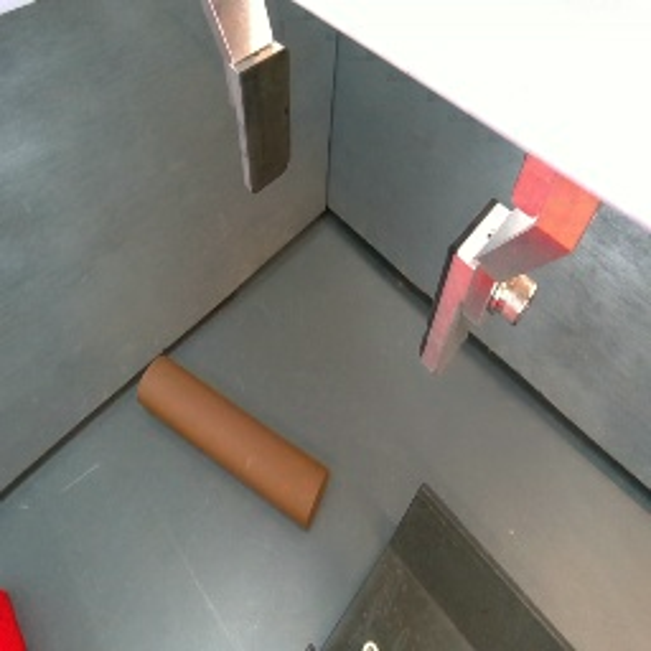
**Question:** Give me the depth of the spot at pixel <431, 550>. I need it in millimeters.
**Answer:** Around 246 mm.

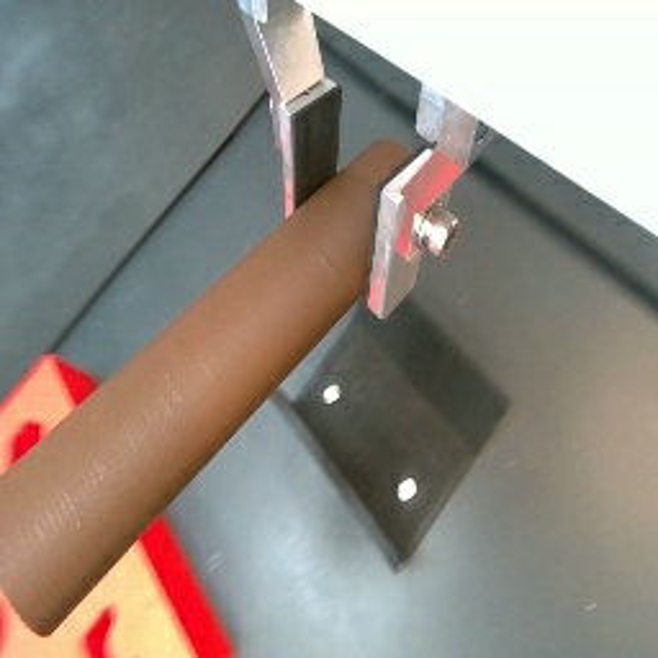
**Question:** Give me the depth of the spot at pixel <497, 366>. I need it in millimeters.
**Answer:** Around 296 mm.

